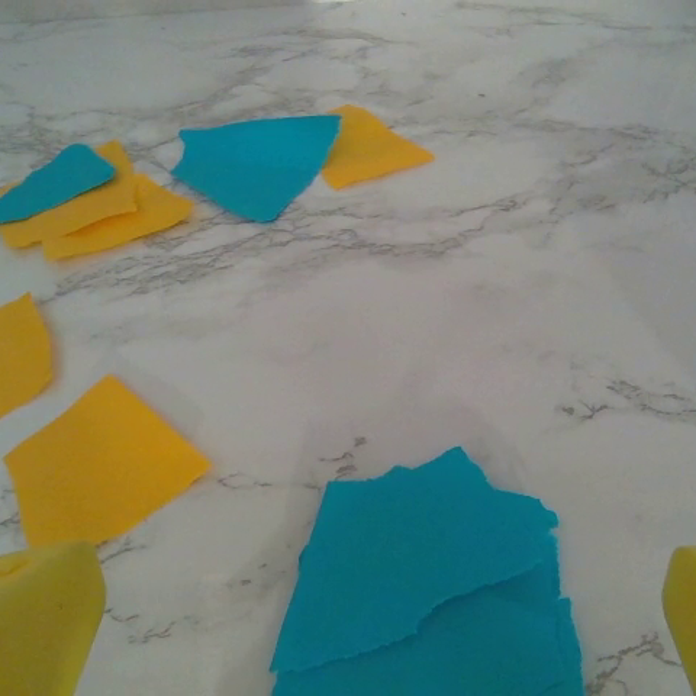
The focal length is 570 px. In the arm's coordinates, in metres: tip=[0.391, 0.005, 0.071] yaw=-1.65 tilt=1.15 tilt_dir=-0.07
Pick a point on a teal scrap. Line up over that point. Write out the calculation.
Teal scrap: pixel (416, 573)
Where the gripper would land: (388, 657)
Offset right in the image ≈ 0.007 m
Offset up in the image ≈ 0.020 m
Image right, in the arm's axes = (cos(yaw), sin(yaw)) = (cos(-1.65), sin(-1.65)) = (-0.079, -0.997)
Image up, in the arm's axes = (-sin(yaw), cos(yaw)) = (0.997, -0.079)
Move = offset right × image right + offset up × image up = 0.007 × (-0.079, -0.997) + 0.020 × (0.997, -0.079) = (0.019, -0.009) m
Goal = tip + move = (0.391, 0.005) + (0.019, -0.009) = (0.410, -0.004) m
Distance to move = √(0.019² + (-0.009)²) = 0.021 m
Lined up already (within 0.02 m)? 0.021 ≥ 0.02, so no
